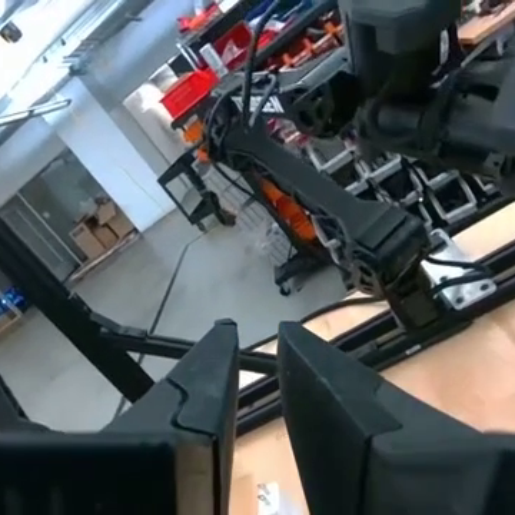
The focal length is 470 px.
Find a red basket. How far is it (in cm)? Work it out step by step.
Pixel: (190, 87)
Edges: (166, 108), (213, 72)
Apparent size = √((213 - 166)² + (108 - 72)²) = 59 px
Physical size ≈ 31.0 cm
Depth = focal length × physical size / apparent size = 470 × 31.0 / 59 = 246.9 cm
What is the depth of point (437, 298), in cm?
54.2
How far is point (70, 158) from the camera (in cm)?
515.1
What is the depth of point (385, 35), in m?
0.295
